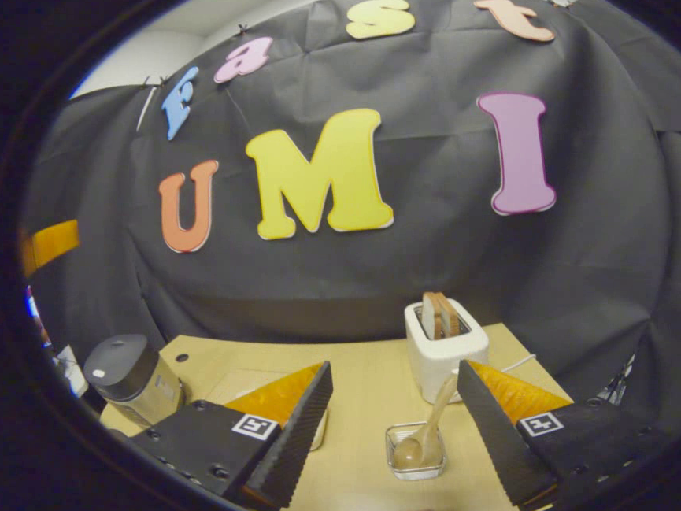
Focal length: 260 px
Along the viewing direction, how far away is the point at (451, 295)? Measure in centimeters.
Close to 54.9 cm.

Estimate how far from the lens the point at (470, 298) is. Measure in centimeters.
Somewhere near 54.5 cm.

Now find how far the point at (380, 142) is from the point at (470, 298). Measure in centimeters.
~45.0 cm

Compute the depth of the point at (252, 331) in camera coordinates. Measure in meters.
Somewhere near 0.773 m.

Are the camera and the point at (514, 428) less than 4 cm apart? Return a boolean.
False

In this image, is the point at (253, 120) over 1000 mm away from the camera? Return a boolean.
False

